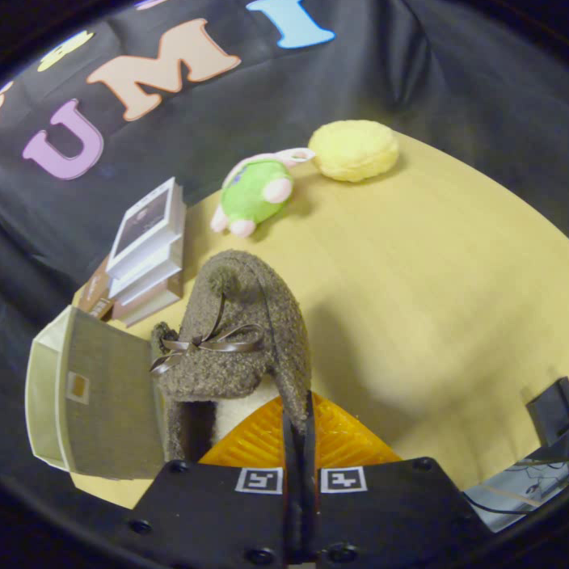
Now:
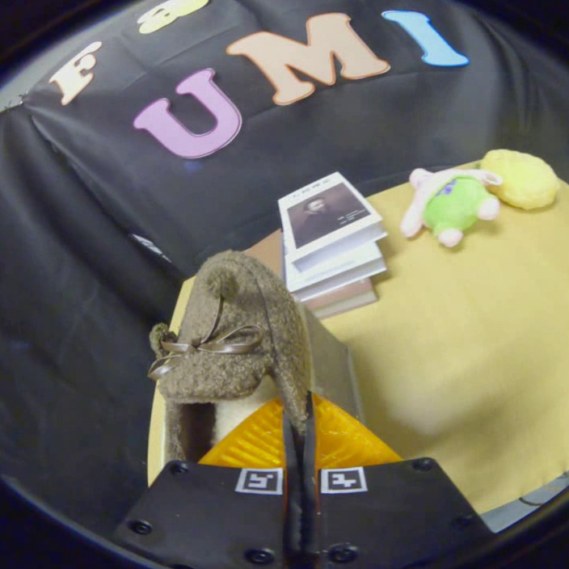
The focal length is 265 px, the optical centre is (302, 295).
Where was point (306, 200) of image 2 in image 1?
[140, 209]
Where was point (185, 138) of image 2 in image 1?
[62, 162]
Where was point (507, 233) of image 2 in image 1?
[323, 211]
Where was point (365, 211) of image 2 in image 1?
[162, 216]
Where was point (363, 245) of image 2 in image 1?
[160, 249]
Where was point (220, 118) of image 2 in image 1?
[85, 141]
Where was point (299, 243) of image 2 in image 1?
[117, 253]
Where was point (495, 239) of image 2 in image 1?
[306, 220]
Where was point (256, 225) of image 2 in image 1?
hidden
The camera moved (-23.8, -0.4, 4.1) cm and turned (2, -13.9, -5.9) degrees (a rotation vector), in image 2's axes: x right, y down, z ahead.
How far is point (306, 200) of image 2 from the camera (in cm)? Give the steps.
Match in image 1: (140, 209)
Lens distortion: too large to triangulate
Estimated depth ~ 55.9 cm
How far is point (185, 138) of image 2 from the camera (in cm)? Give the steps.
Match in image 1: (62, 162)
Lens distortion: too large to triangulate
Estimated depth ~ 62.8 cm
